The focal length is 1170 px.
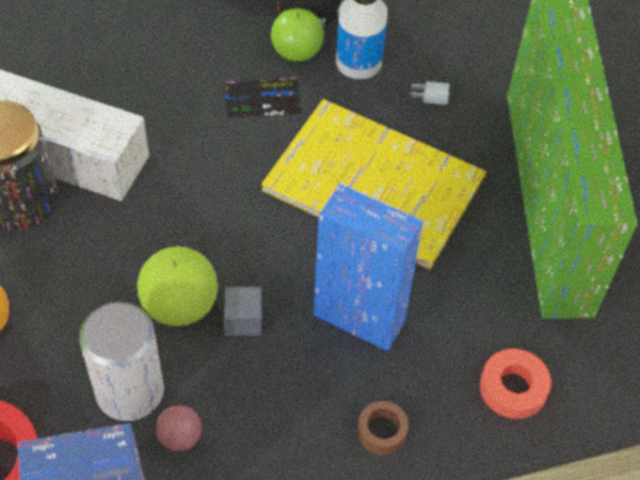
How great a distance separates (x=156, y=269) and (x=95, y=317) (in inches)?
4.26

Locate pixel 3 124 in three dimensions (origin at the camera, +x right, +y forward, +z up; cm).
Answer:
(-31.7, 116.7, 11.6)

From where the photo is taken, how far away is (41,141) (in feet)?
3.874

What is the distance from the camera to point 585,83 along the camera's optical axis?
1.158 metres

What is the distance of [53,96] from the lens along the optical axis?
49.77 inches

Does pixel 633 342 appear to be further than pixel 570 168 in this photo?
Yes

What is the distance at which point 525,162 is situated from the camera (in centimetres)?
127.9

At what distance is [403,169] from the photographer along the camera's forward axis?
1.297 metres

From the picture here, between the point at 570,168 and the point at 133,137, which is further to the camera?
the point at 133,137

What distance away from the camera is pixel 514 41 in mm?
1424

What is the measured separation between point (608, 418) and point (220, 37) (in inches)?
25.20

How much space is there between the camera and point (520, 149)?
1308mm

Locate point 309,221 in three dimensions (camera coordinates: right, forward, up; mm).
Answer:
(-12, 1268, 20)

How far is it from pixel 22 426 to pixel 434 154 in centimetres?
53.7

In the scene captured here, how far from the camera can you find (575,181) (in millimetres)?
1090

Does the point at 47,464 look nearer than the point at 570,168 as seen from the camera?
Yes

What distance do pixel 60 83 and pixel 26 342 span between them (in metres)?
0.343
